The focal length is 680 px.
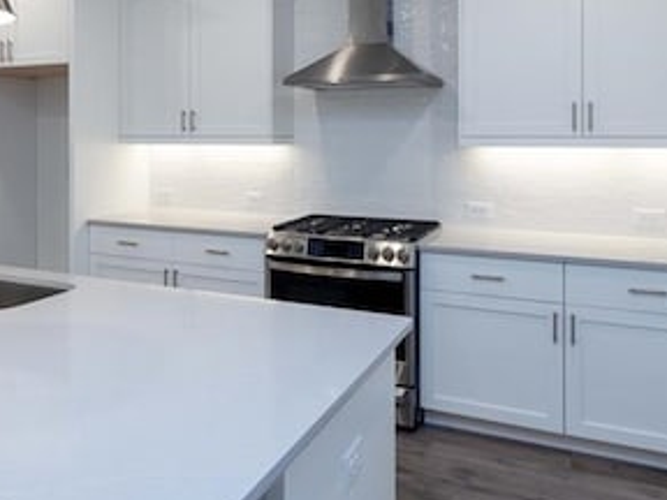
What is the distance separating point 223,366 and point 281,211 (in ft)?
8.75

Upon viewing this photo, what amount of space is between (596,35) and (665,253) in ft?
3.31

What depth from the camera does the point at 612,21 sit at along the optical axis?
3.17 m

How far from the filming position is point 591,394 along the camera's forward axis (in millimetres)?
3260

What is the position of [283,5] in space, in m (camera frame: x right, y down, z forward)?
(-0.30, -1.45, 3.89)

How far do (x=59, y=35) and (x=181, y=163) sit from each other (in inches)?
45.5

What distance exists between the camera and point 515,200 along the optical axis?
3827 mm

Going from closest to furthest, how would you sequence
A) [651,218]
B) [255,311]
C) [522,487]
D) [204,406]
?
[204,406] < [255,311] < [522,487] < [651,218]

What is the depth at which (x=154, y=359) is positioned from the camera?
1647 mm

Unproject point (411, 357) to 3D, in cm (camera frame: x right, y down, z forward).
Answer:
(34, 49, 344)

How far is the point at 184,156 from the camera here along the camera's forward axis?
4436mm

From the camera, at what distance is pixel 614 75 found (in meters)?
3.21

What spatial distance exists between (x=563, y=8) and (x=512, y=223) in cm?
115

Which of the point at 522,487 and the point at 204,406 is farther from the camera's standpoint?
the point at 522,487

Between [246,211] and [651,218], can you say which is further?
[246,211]

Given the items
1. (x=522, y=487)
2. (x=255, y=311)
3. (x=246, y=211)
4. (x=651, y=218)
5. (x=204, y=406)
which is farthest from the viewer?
(x=246, y=211)

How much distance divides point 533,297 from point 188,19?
7.92 ft

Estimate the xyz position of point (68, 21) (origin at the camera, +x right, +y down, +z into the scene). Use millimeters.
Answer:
(-1554, -1330, 3691)

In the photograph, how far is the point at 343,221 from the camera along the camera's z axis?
12.8 feet

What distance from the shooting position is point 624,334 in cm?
317

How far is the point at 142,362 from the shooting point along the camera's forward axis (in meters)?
1.62

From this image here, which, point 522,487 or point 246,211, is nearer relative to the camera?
point 522,487

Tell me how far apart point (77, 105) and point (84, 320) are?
7.46 feet
